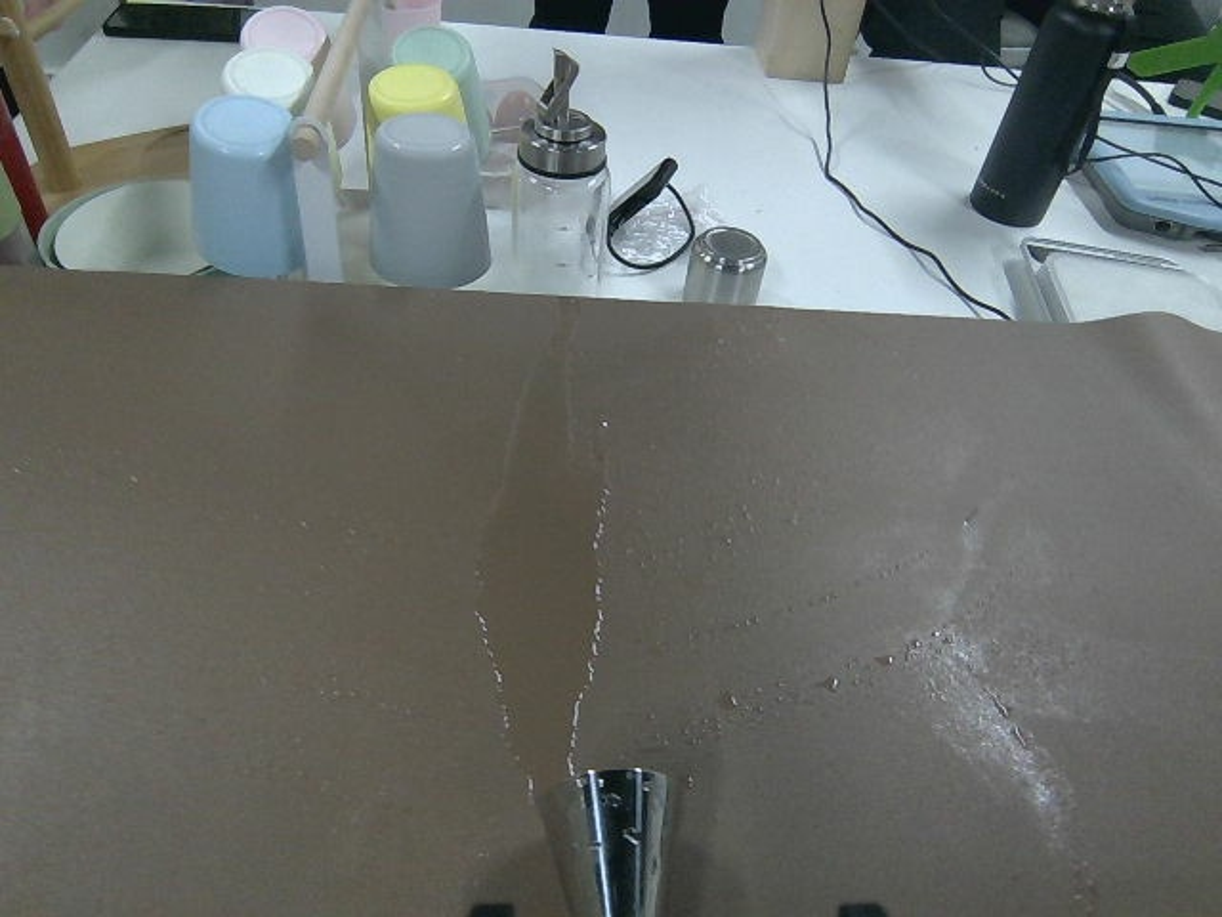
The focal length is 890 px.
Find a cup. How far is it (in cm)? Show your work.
Pixel: (426, 199)
Opposite edges: (371, 200), (482, 200)
Size in the image = 482 - 371 = 111 px
Actual size ≈ 6.3 cm
Depth = focal length * actual size / size in the image = 890 * 6.3 / 111 = 50.5 cm
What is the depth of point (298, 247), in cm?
51.4
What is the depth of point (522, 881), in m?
0.29
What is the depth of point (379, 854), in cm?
28.7
